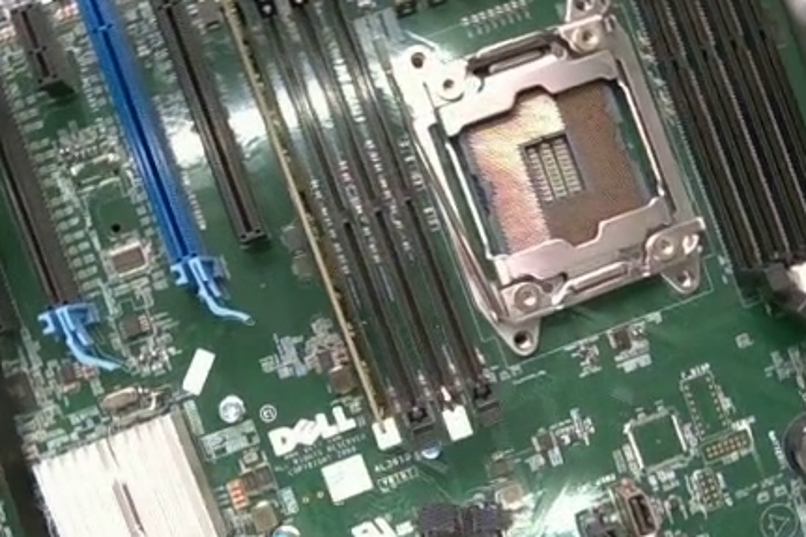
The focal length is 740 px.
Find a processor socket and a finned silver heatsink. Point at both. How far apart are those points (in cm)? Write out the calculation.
Processor socket: at (561, 197), depth ≈ 23.4 cm
Finned silver heatsink: at (129, 502), depth ≈ 22.0 cm
Offset in the image plane ≈ 16.2 cm
Depth offset = 23.4 − 22.0 = 1.4 cm
Distance = √(offset in the image plane² + depth offset²) = √(16.2² + 1.4²) = 16.3 cm
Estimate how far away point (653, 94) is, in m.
0.238
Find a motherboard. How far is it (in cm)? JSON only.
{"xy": [287, 203], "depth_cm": 23.2}
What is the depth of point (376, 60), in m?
0.234
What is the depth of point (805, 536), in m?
0.239
